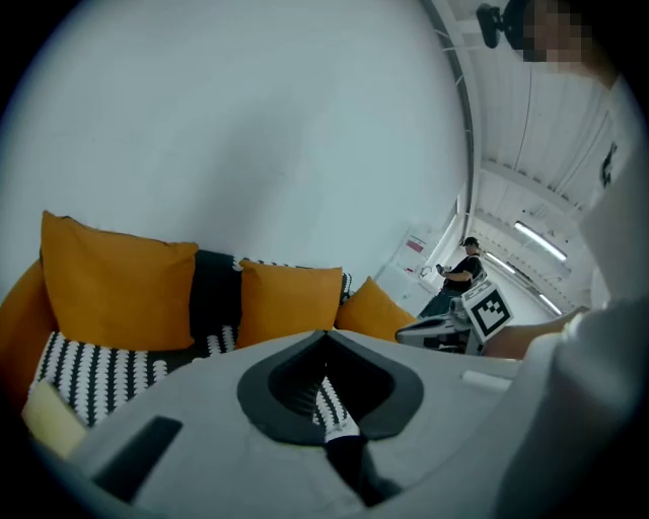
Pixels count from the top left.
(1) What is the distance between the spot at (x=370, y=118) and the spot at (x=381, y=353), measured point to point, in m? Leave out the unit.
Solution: 0.897
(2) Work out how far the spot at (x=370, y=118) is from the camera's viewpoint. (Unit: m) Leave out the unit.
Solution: 0.570
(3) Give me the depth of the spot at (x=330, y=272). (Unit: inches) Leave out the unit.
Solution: 30.5
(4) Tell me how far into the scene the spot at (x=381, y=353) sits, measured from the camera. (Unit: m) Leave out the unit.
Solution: 0.072
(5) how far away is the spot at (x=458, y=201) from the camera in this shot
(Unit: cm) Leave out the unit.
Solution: 240.0
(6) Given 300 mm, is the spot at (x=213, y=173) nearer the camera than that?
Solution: no
